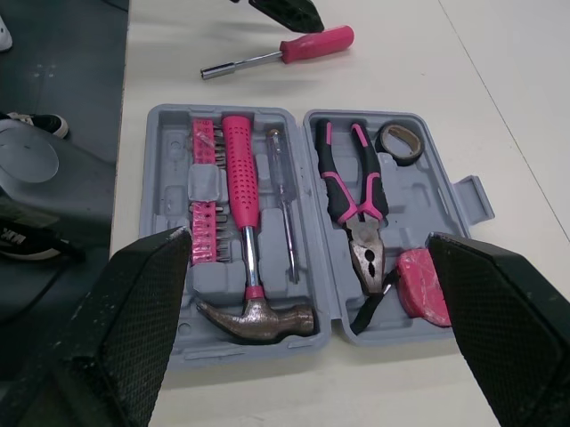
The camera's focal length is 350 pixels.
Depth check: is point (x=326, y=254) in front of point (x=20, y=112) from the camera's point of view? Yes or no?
Yes.

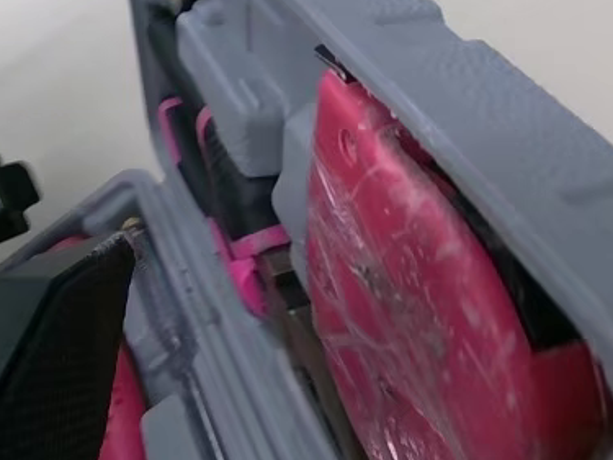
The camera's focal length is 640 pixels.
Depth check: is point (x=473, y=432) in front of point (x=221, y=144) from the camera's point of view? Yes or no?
Yes.

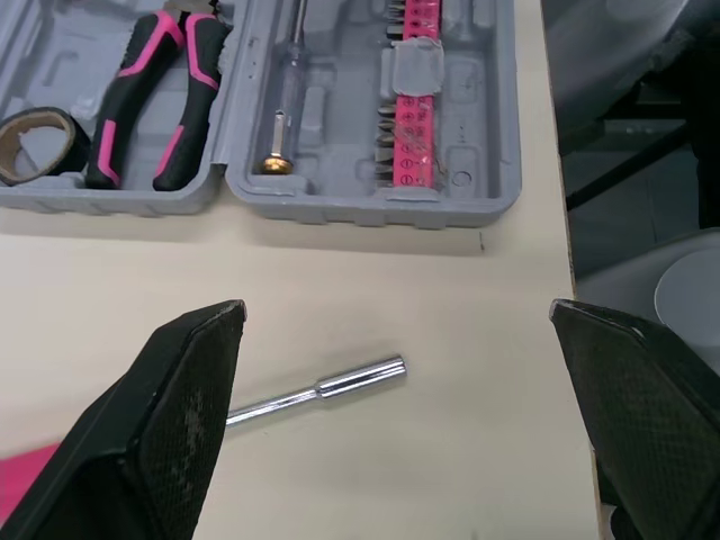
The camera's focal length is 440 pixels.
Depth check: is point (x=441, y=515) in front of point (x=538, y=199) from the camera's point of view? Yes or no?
Yes.

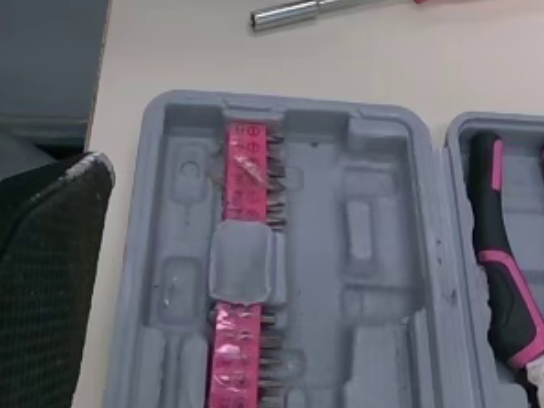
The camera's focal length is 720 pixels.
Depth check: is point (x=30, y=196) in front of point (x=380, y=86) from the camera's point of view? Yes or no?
Yes.

